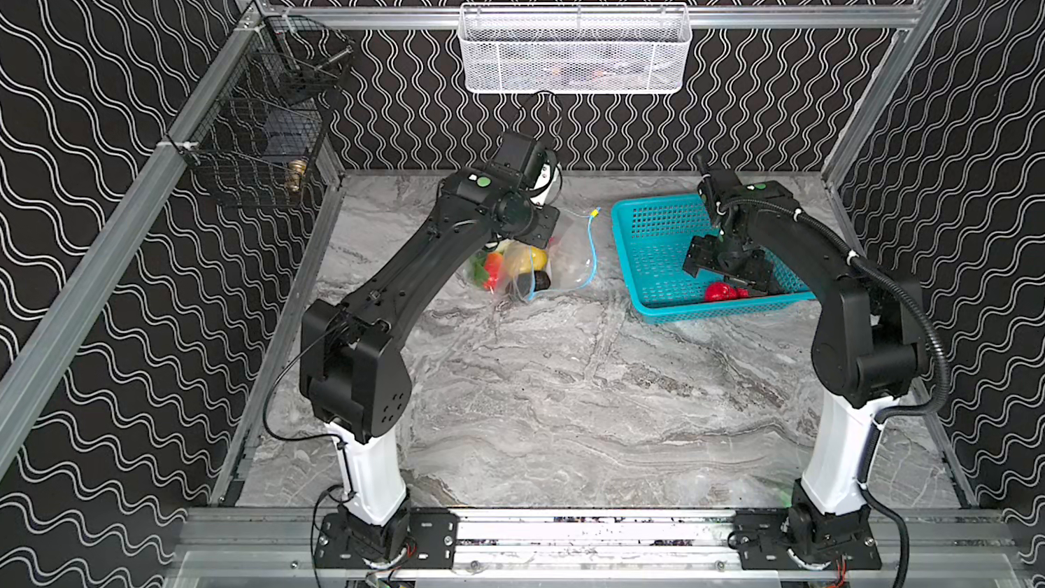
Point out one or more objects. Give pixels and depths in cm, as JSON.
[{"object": "orange red toy pepper", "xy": [494, 269], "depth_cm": 98.4}]
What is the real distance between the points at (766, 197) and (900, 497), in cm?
52.6
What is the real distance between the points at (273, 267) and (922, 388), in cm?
125.5
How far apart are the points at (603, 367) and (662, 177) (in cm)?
50.3
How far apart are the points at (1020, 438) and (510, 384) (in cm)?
76.2
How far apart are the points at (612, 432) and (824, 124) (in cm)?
81.3
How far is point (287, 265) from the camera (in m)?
1.088
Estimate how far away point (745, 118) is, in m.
1.156
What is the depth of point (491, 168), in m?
0.670
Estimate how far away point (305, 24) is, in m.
0.935
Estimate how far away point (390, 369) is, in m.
0.484
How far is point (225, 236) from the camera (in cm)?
86.3
